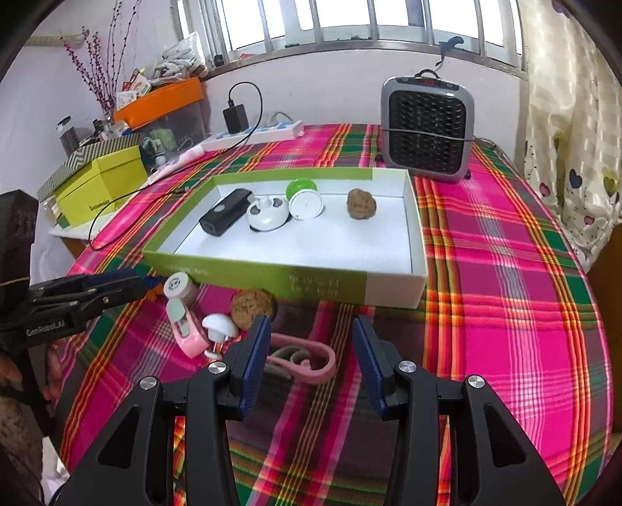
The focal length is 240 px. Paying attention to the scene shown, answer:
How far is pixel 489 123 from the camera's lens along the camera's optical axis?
16.09 inches

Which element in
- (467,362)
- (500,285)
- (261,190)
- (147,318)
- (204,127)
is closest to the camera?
(467,362)

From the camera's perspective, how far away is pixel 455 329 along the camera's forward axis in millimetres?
137

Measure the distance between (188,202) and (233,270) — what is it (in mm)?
138

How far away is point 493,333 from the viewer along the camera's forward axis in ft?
0.415

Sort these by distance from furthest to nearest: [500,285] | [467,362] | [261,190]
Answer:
[261,190] > [500,285] > [467,362]

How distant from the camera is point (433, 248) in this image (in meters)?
0.190

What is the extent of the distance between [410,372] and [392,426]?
0.203ft

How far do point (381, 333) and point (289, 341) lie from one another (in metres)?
0.060

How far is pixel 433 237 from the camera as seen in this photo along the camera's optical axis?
19.9 cm

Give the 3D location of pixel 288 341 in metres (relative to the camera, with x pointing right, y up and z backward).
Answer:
(-0.013, -0.050, -0.143)

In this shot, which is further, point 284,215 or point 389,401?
point 284,215

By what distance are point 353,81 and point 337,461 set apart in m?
0.673

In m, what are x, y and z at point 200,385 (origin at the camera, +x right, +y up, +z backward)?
(-0.036, -0.041, -0.066)

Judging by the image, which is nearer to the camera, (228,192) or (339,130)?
(228,192)

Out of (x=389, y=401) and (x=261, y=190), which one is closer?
(x=389, y=401)

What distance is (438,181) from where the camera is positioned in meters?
0.264

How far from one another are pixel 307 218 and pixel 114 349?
23.4 cm

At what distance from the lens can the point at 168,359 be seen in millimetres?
150

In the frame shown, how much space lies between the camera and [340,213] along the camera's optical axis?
0.240m

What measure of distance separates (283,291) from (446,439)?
0.488 feet

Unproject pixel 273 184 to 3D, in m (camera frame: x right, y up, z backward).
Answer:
(-0.043, 0.091, -0.274)

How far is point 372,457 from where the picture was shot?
0.306 feet
